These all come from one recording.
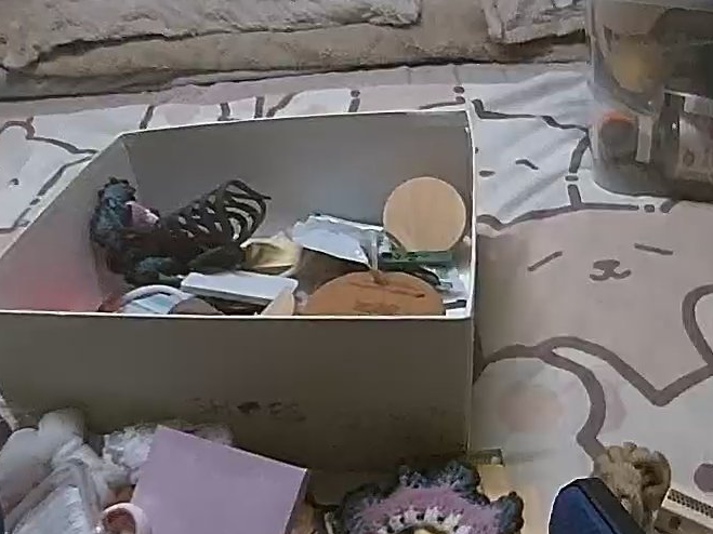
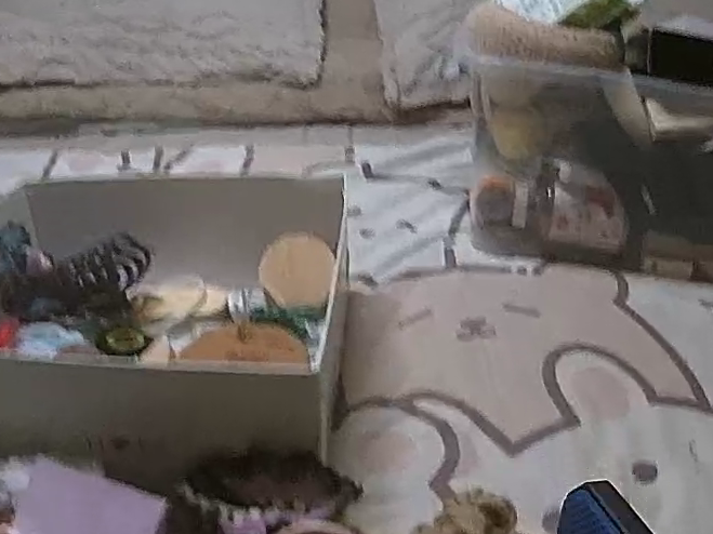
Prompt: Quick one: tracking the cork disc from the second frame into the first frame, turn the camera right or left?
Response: right

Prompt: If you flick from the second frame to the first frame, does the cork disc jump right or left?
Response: right

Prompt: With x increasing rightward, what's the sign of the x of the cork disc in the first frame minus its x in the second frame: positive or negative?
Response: positive

